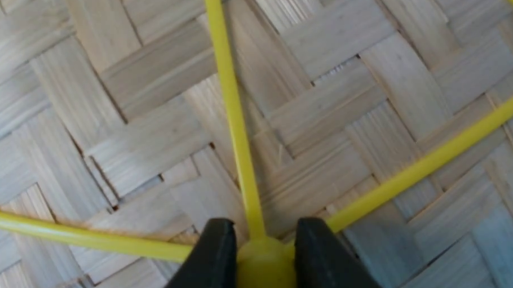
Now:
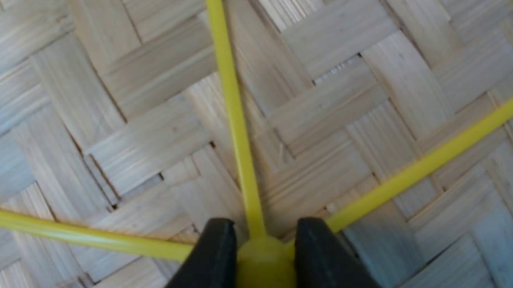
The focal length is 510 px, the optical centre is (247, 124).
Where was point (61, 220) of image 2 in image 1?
moved
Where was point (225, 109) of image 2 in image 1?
moved
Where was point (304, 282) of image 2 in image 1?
on the gripper
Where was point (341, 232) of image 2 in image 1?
on the gripper
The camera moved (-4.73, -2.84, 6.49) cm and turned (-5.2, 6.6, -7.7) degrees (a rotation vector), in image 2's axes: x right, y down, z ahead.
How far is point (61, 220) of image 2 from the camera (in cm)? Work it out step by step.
Same point in image 1: it moved, so can't triangulate
Estimated depth ≈ 13.5 cm
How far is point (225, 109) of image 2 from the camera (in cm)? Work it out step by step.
Same point in image 1: it moved, so can't triangulate
Estimated depth ≈ 14.2 cm
